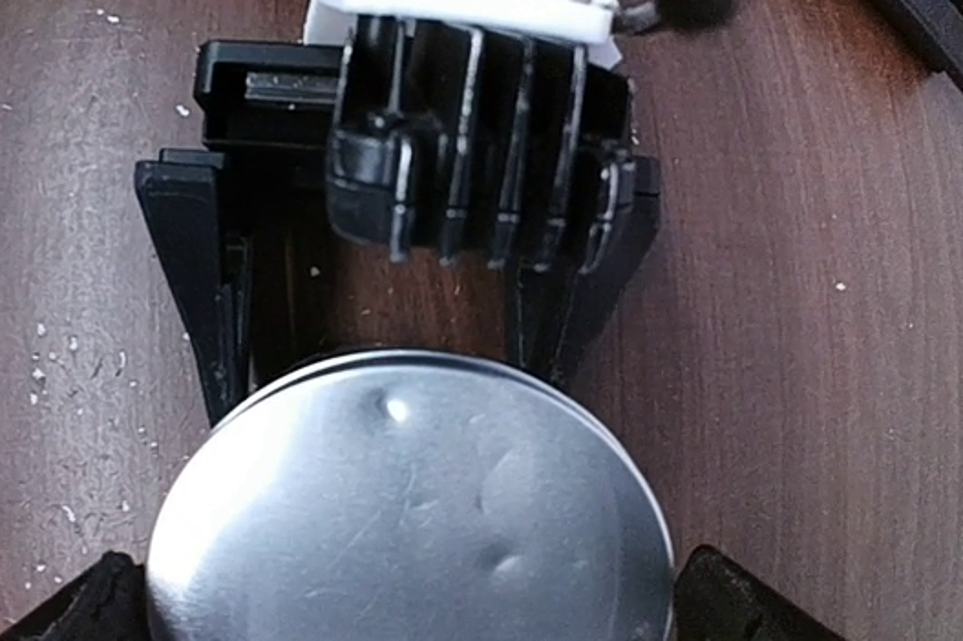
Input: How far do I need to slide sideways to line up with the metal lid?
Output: left 0.1 centimeters
